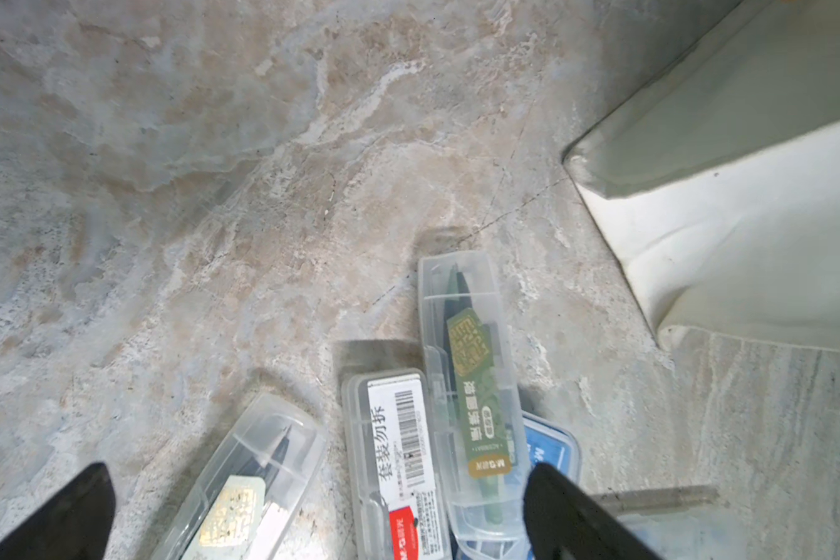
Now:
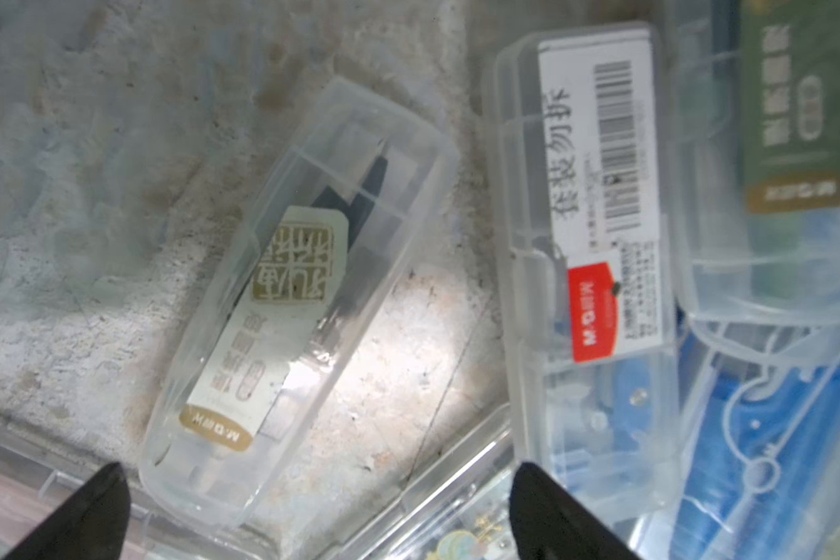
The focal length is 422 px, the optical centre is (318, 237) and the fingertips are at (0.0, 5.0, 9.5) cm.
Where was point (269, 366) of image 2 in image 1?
out of view
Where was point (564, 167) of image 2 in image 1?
[383, 450]
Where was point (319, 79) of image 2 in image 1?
[250, 386]
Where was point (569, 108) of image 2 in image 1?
[384, 416]
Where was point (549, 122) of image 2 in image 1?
[374, 424]
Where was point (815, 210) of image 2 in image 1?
[499, 474]
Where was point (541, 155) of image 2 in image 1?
[371, 443]
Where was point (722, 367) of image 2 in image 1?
out of view
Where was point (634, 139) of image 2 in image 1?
[417, 432]
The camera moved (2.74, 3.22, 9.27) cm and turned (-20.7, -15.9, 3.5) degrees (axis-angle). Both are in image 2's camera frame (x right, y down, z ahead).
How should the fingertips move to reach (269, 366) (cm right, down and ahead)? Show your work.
In image 1: out of view, so can't triangulate
Estimated depth ≈ 13.7 cm
Right of the camera ≈ -1.6 cm
Down from the camera ≈ 3.9 cm
From the fingertips = (right, down, depth) - fingertips = (-1.6, 3.9, 13.7) - (0.0, 5.0, 9.5) = (-1.6, -1.1, 4.2) cm
Would the fingertips close on that exact spot? no
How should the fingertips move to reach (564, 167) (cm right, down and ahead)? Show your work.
In image 1: (383, 450)
Lens distortion: small, but non-square pixels can throw off triangulation
Estimated depth ≈ 10.6 cm
Right of the camera = (x - centre x) * depth / focal length = (564 - 318) * 10.6 / 422 = 6.2 cm
Down from the camera = (y - centre y) * depth / focal length = (167 - 237) * 10.6 / 422 = -1.8 cm
From the fingertips = (right, down, depth) - fingertips = (6.2, -1.8, 10.6) - (0.0, 5.0, 9.5) = (6.2, -6.8, 1.1) cm
Would the fingertips close on that exact spot? no
